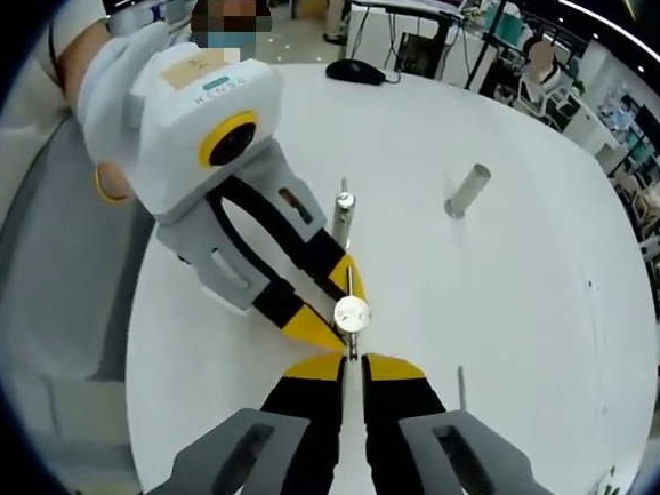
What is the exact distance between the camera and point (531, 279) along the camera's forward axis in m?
0.202

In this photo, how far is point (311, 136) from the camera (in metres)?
0.278

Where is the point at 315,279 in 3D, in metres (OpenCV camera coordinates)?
(-0.009, 0.020, 0.150)

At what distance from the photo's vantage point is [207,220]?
0.109m

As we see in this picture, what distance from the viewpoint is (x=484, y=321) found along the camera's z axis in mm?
181

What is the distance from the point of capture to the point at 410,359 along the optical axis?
16.7 centimetres

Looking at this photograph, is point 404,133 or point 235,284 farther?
point 404,133

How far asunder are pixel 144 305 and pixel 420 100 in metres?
0.492

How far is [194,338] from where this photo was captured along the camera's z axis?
166mm

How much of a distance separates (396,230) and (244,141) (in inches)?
6.76

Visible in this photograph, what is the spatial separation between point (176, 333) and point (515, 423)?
321 mm

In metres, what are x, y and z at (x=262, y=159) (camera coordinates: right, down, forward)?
(-0.038, -0.049, 0.126)

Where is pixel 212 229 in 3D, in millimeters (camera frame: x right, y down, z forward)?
(-59, -9, 111)

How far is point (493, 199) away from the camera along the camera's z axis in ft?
0.822

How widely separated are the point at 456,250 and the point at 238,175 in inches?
7.90

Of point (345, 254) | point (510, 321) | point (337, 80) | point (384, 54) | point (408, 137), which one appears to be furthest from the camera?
point (384, 54)

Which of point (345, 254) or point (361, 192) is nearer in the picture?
point (345, 254)

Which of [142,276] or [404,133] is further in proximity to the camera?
[404,133]

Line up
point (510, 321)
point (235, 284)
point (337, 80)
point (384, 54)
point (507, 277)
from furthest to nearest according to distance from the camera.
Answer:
point (384, 54) > point (337, 80) > point (507, 277) > point (510, 321) > point (235, 284)

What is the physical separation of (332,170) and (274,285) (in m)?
0.166

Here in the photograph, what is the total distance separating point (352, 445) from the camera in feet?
0.443

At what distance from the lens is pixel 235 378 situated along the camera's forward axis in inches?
6.09

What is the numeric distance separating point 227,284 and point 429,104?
422 millimetres
